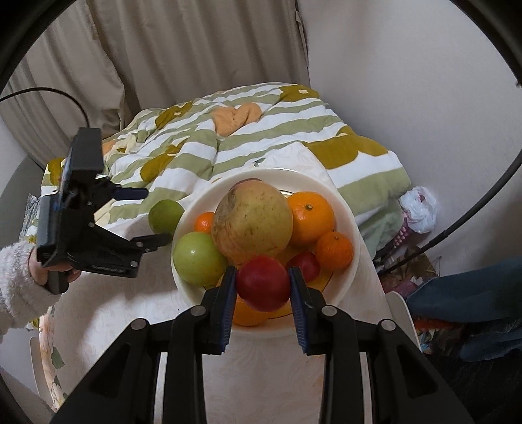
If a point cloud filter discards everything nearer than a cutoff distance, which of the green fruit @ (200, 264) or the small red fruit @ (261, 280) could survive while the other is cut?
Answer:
The green fruit
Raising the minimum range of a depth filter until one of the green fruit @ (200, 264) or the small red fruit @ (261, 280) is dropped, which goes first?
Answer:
The small red fruit
